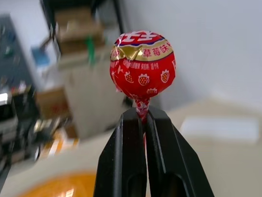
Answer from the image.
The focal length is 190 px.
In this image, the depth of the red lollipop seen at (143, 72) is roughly 76 millimetres.
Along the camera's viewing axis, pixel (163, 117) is 84 millimetres out.
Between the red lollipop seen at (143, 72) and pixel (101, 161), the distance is 37 millimetres.
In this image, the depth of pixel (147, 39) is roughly 83 millimetres.
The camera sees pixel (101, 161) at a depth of 65 millimetres.
